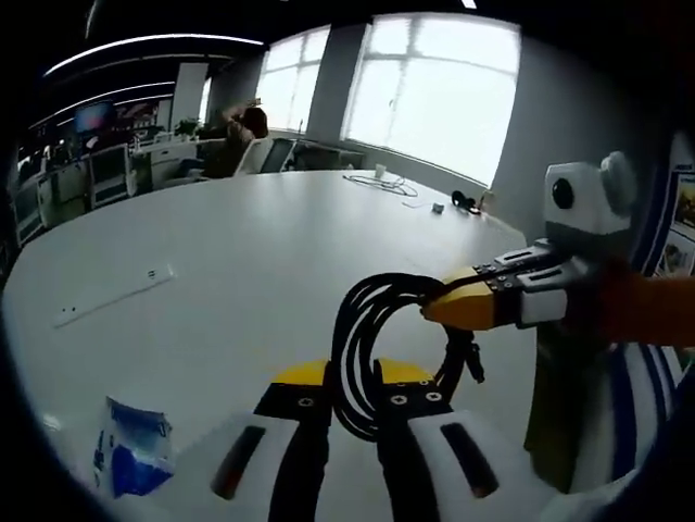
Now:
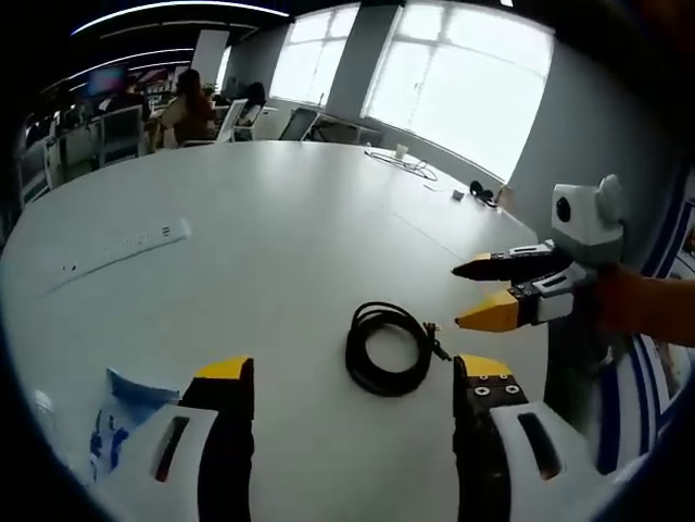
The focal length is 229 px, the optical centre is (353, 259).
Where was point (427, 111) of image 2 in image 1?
[404, 127]
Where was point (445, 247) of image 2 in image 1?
[429, 263]
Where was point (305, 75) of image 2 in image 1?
[284, 102]
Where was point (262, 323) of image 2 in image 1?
[246, 352]
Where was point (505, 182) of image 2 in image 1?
[488, 186]
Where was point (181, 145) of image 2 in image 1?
[168, 184]
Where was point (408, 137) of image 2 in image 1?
[388, 155]
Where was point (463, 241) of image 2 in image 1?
[447, 256]
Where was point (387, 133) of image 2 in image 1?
[367, 153]
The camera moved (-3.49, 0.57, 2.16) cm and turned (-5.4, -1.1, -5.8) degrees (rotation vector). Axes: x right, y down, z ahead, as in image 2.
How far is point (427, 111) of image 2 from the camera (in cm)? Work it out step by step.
Same point in image 1: (404, 127)
Lens distortion: too large to triangulate
Depth: about 185.6 cm
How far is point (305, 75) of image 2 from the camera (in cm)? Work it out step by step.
Same point in image 1: (284, 102)
Lens distortion: too large to triangulate
Depth: about 268.1 cm
